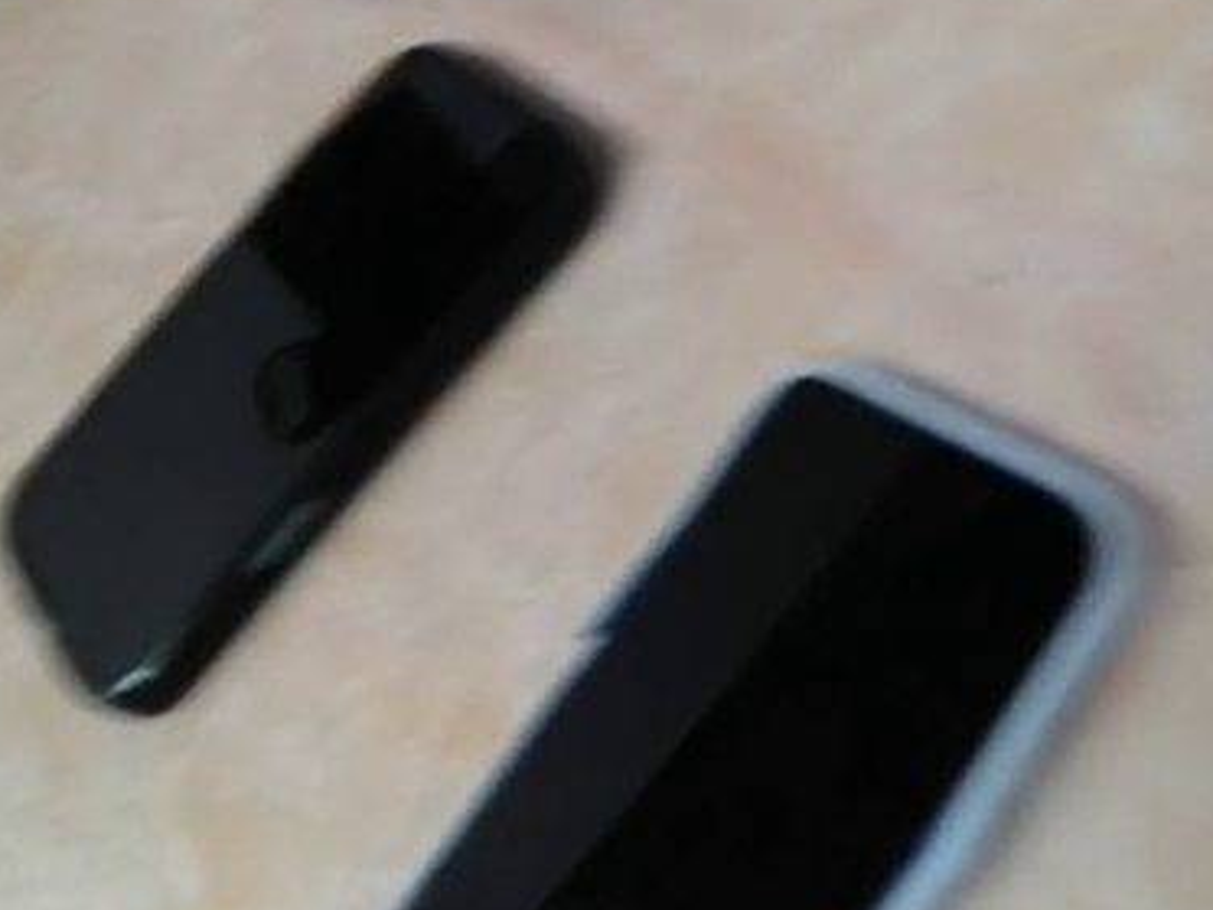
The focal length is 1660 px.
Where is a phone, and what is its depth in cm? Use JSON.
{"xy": [252, 409], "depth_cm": 33.8}
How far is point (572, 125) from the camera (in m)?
0.354
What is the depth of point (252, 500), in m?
0.324
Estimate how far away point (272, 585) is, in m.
0.322
